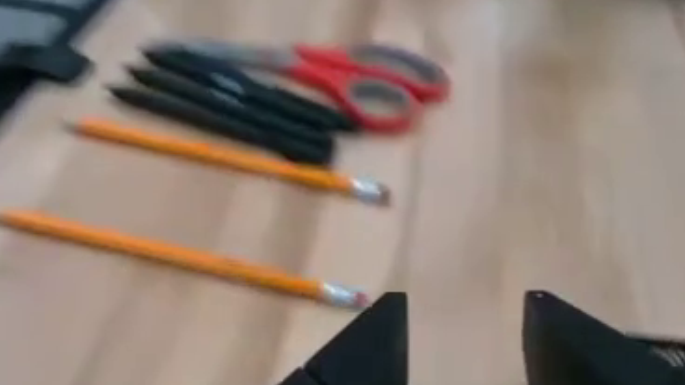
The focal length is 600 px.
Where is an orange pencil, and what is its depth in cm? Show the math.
Location: (313, 175)
Opposite edges: (77, 122), (389, 195)
Size in the image = sqrt((389 - 77)^2 + (195 - 122)^2) = 320 px
Physical size ≈ 17.3 cm
Distance from the camera = focal length * physical size / size in the image = 600 * 17.3 / 320 = 32.4 cm
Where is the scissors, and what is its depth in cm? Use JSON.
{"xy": [378, 80], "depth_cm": 36.2}
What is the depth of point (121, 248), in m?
0.27
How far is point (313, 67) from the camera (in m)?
0.36
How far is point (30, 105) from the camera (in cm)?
33.1
